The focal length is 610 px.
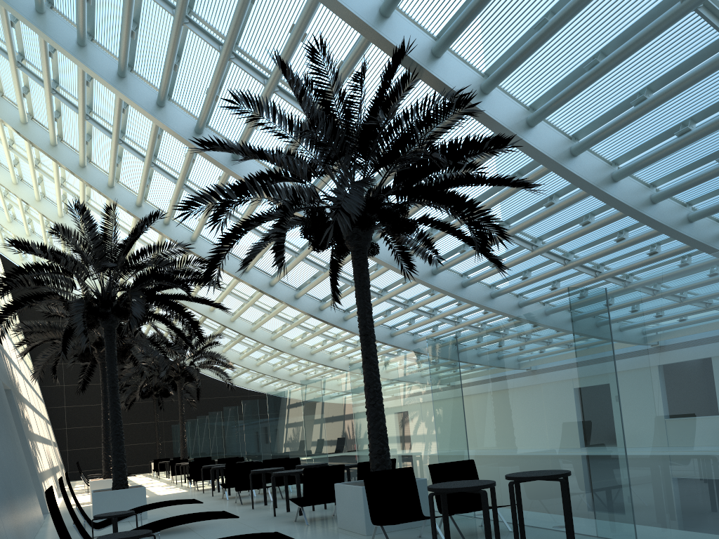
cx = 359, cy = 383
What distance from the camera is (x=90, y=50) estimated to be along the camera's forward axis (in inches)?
520

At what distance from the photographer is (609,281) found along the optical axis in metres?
14.8

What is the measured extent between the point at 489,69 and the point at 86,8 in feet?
26.9

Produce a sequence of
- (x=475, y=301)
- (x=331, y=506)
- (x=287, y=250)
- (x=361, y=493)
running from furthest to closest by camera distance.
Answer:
1. (x=287, y=250)
2. (x=475, y=301)
3. (x=331, y=506)
4. (x=361, y=493)

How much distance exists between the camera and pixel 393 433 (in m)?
11.0

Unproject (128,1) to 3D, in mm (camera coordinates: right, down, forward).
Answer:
(-4202, -6968, 11152)

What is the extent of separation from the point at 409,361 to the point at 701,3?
19.9 feet

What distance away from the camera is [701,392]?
5.48 m

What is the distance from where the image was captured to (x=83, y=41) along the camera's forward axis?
13.0 m

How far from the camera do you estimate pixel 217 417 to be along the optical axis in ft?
79.9

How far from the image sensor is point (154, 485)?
2355cm

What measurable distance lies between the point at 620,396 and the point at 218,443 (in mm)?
19899

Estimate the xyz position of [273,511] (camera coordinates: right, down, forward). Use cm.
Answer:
(-163, 245, 1163)

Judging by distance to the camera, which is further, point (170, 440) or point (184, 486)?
point (170, 440)

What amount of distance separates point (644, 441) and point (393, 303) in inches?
536

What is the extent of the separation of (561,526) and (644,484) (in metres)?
1.38

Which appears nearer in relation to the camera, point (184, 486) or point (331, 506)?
point (331, 506)

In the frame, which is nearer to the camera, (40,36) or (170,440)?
(40,36)

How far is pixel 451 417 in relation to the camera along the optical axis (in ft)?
28.9

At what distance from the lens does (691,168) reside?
10475mm

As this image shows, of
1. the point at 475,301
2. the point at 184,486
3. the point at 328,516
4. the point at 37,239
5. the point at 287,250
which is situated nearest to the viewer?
the point at 328,516

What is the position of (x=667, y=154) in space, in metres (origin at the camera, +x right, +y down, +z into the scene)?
(4.88, -3.64, 9.70)

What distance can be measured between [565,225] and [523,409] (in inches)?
275
